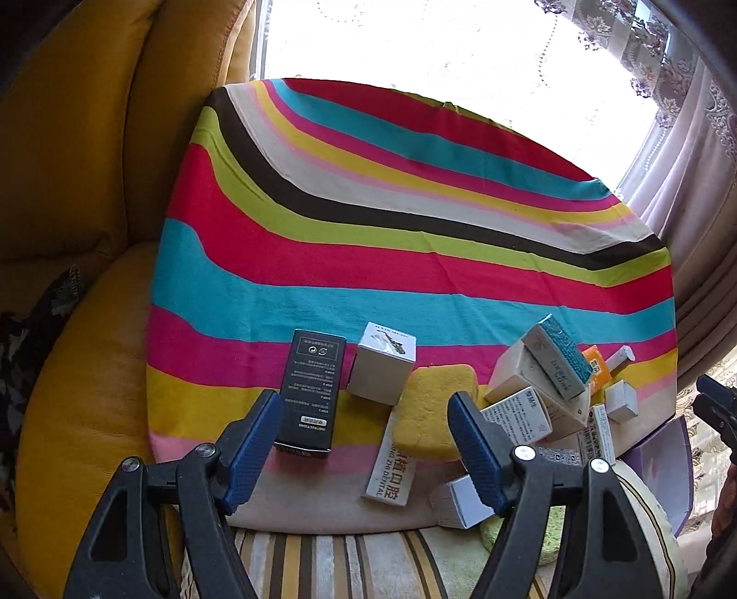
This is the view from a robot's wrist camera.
1. Is the spot at (239, 138) less than 100mm away from where the picture was taken?
Options: Yes | No
No
2. Is the spot at (244, 446) less than 37mm away from where the picture was taken?
Options: No | Yes
No
3. Is the spot at (211, 143) less than 130mm away from where the picture was taken?
Options: No | Yes
No
4. Is the spot at (326, 136) less than 250mm away from where the picture was taken?
Options: Yes | No
No
